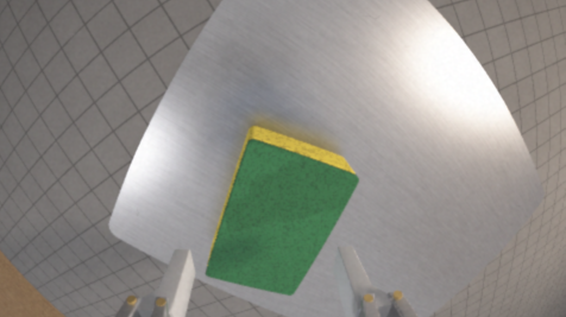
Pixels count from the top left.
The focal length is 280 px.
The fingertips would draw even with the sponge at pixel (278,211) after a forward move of 3cm.
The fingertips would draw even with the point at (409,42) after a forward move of 7cm.
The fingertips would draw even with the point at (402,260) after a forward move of 7cm.
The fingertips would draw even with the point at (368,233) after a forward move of 7cm.
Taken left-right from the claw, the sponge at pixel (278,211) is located 1cm to the right.
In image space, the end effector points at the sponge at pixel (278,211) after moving up.
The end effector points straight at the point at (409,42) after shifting 10cm to the right and 13cm up.
